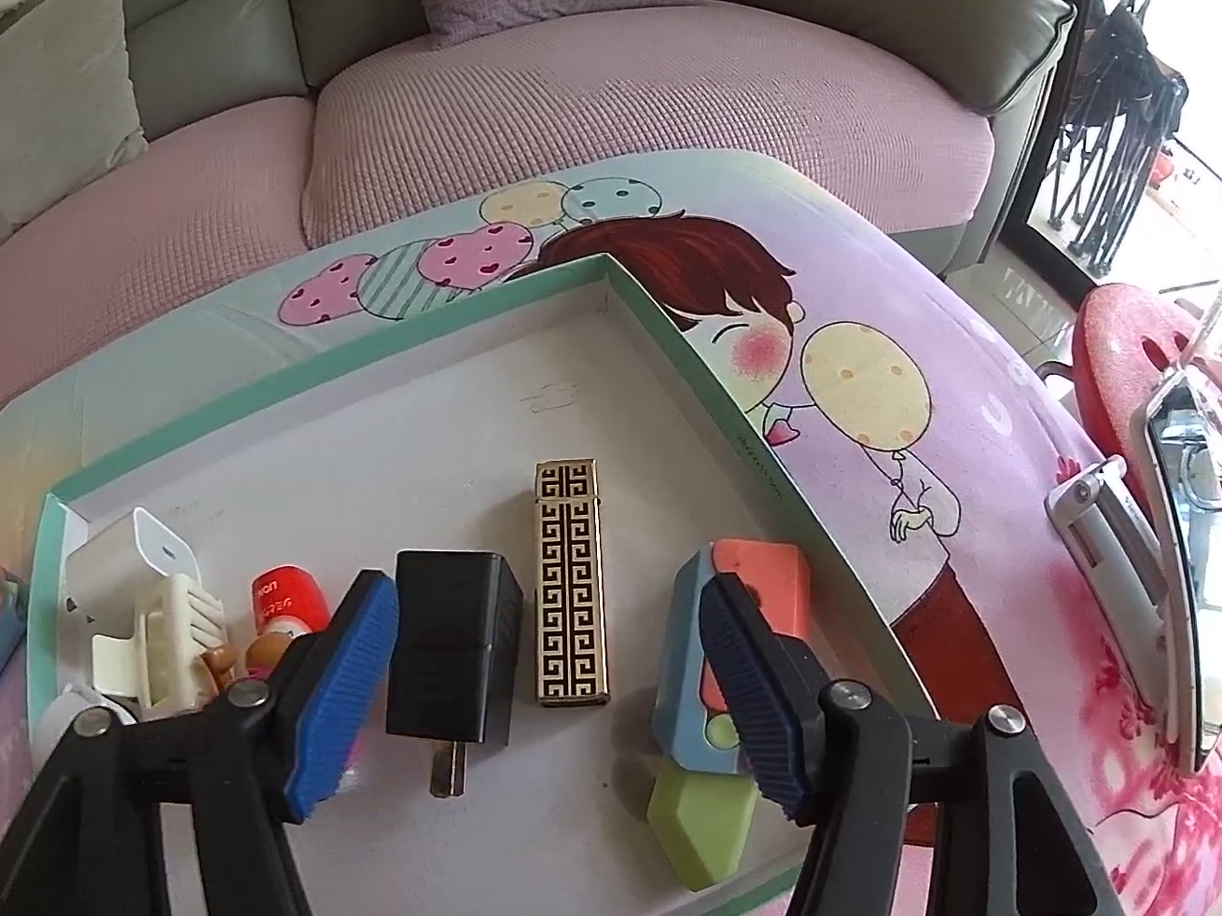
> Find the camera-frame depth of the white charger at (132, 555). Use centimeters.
15.9 centimeters
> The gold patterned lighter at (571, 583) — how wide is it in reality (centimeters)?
1.9 centimeters
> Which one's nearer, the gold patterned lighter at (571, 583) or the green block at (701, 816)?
the green block
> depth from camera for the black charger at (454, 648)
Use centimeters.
13.5 centimeters
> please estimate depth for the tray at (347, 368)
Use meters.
0.226 meters
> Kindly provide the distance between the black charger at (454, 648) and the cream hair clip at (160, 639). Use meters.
0.112 meters
